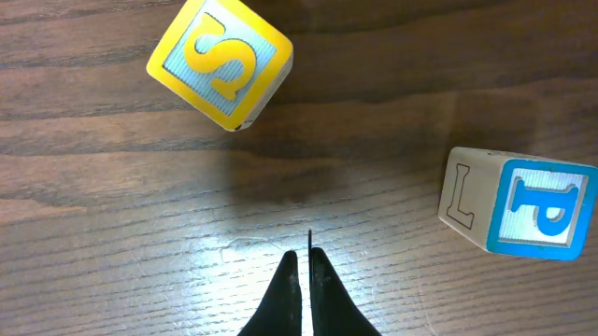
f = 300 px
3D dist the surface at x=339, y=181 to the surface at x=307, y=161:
15 millimetres
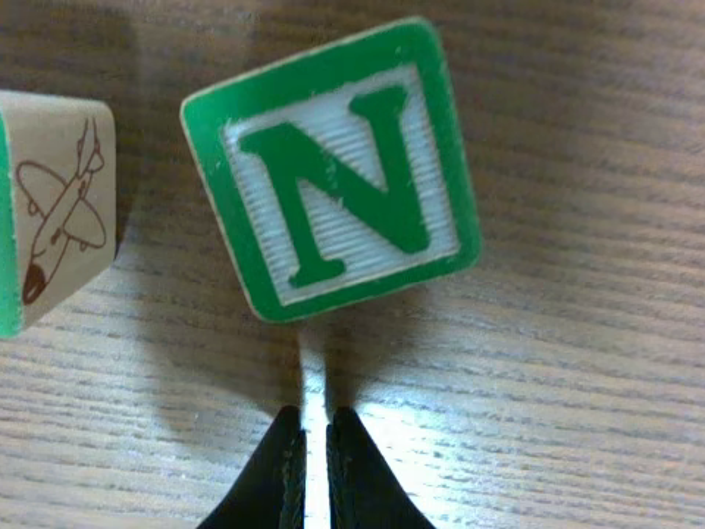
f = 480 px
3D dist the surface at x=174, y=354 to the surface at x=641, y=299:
93 millimetres
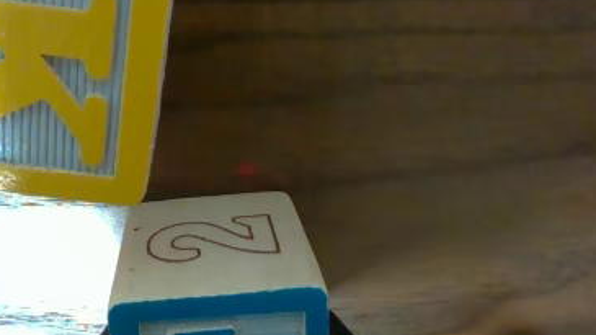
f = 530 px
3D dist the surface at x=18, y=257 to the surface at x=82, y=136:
51 millimetres
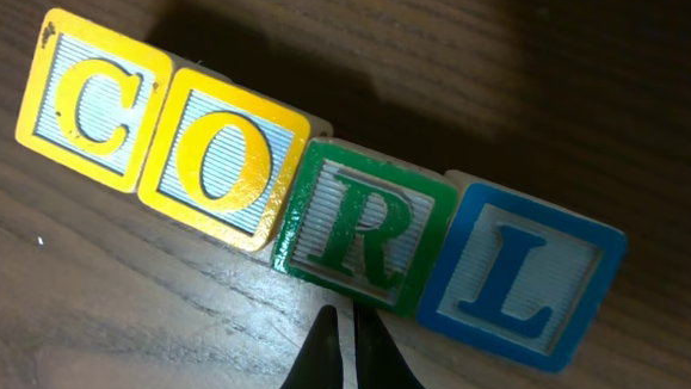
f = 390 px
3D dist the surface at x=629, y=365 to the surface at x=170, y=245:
131 millimetres
